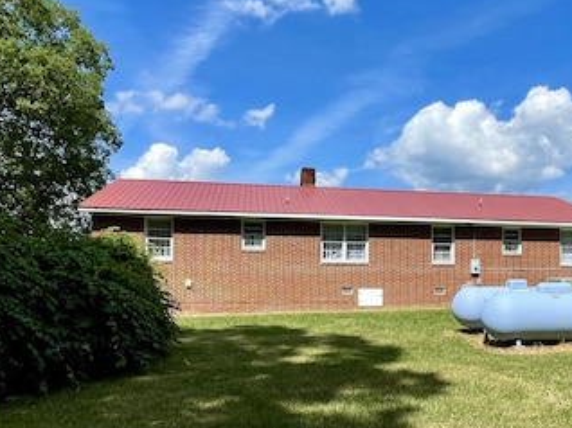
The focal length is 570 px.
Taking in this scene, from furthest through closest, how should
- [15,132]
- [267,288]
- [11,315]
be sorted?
1. [15,132]
2. [267,288]
3. [11,315]

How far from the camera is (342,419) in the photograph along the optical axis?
17.3ft

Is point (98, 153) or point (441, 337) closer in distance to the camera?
point (441, 337)

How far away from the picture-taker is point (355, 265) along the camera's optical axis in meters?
18.3

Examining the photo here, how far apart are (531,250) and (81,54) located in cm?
2098

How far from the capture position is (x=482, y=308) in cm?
1015

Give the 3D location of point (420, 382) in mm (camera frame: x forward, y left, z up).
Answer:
(6834, -1687, -2127)

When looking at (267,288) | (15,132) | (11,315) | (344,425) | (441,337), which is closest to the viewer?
(344,425)

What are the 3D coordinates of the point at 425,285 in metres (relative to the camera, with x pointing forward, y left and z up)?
(18.42, -4.68, -2.39)

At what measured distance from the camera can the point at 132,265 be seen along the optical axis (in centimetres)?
976

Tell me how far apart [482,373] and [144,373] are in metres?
4.61

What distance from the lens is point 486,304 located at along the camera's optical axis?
9404 millimetres

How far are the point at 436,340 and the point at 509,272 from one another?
982 cm

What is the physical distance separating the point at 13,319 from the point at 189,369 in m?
2.43

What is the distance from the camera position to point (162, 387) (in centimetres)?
708

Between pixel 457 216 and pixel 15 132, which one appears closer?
pixel 457 216

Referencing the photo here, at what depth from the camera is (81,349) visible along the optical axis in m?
7.41

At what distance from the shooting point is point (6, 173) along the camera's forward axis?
82.0 ft

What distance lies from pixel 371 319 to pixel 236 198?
6.83 metres

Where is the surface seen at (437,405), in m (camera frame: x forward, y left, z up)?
(5.65, -1.60, -2.02)

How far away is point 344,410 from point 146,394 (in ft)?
8.01

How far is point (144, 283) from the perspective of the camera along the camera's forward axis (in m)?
9.28

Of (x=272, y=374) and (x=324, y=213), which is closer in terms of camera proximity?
(x=272, y=374)
